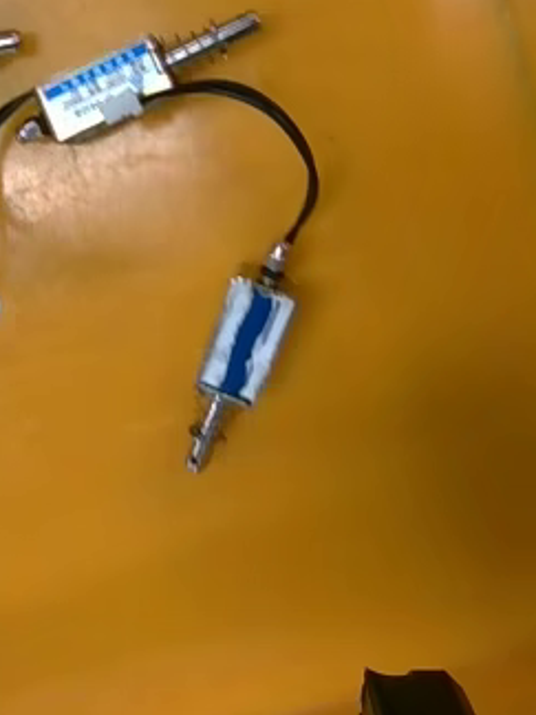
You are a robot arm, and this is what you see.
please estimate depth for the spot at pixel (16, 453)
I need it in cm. approx. 22.3 centimetres
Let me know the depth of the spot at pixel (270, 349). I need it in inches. approx. 7.9 inches
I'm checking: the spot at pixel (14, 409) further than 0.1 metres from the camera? yes
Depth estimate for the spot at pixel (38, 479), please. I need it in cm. approx. 22.5 centimetres
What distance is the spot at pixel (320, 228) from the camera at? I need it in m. approx. 0.209 metres
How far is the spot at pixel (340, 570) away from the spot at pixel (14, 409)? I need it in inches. approx. 3.7 inches
